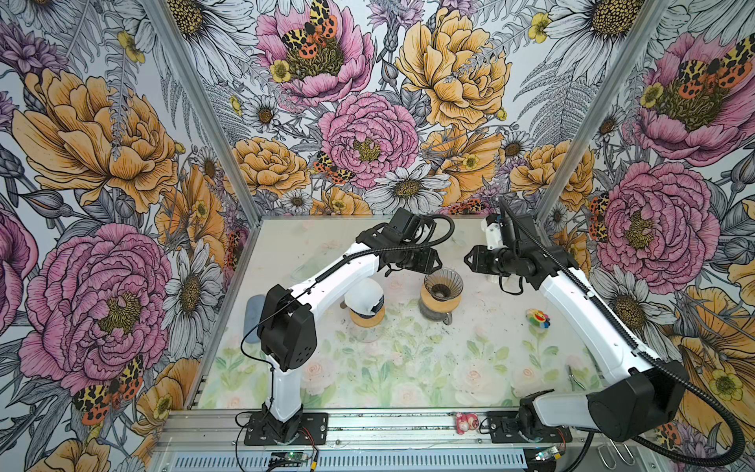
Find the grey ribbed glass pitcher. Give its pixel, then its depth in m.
(429, 314), 0.926 m
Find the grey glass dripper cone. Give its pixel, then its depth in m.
(446, 284), 0.895 m
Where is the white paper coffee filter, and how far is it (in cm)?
(368, 292), 80.7 cm
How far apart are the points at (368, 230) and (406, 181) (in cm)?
56.3
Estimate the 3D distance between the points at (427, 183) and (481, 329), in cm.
56.3
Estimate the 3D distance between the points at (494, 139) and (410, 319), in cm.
66.7
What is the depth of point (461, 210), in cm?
126.8
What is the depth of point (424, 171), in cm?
111.0
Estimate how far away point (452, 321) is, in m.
0.880
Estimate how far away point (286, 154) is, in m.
1.052
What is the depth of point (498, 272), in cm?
68.6
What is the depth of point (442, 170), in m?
1.107
